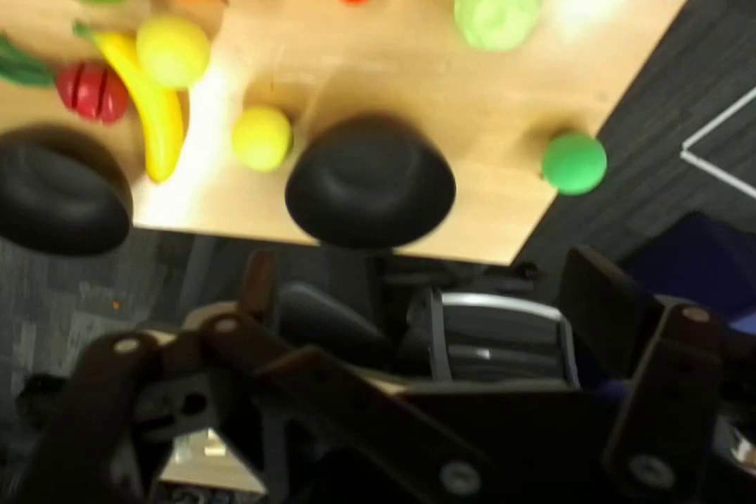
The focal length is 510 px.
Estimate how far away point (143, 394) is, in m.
0.098
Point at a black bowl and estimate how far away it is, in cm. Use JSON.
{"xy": [372, 179], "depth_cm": 55.2}
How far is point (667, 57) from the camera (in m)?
1.215
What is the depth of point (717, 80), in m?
1.244
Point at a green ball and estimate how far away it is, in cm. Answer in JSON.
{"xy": [575, 162], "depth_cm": 50.3}
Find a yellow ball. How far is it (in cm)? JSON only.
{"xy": [263, 131], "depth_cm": 50.8}
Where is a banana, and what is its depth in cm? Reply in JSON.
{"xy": [157, 103], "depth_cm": 49.7}
